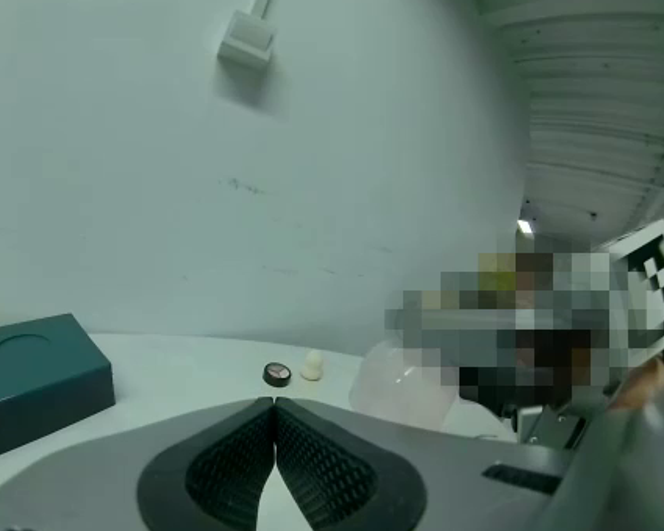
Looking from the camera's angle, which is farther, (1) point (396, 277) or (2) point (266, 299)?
(1) point (396, 277)

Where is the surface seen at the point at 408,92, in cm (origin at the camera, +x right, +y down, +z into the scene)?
(24.6, -50.2, 63.1)

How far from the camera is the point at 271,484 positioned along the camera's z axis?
197 millimetres

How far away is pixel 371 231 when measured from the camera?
65.6 cm

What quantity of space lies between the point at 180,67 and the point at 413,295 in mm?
925

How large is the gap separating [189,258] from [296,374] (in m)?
0.301

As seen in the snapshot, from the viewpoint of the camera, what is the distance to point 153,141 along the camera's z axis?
0.293m

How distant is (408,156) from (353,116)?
0.231 metres

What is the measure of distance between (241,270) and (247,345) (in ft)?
0.533

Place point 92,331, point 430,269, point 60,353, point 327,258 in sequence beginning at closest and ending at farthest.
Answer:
point 60,353
point 92,331
point 327,258
point 430,269

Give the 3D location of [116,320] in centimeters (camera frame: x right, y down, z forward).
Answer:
(-38.4, 10.0, 30.7)

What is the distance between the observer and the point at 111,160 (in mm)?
257

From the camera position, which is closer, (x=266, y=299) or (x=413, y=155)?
(x=266, y=299)

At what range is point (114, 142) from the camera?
0.830 ft

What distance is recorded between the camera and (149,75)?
0.257m

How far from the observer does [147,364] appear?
0.926 feet

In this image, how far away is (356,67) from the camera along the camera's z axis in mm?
504
